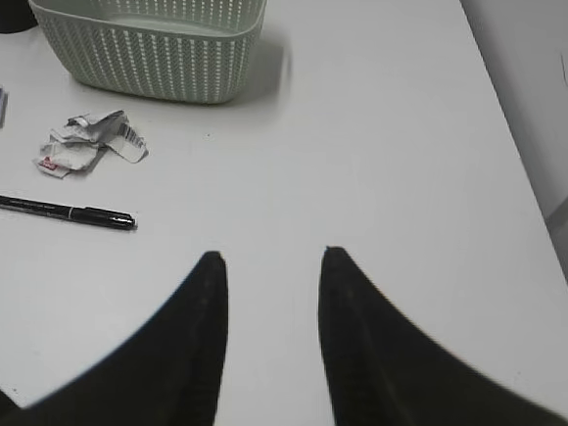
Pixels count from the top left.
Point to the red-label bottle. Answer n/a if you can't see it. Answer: n/a
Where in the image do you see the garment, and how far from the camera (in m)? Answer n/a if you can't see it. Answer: n/a
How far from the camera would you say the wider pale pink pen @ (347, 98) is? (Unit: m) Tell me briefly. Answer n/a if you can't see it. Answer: n/a
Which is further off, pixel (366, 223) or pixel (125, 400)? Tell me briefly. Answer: Pixel (366, 223) is the more distant one.
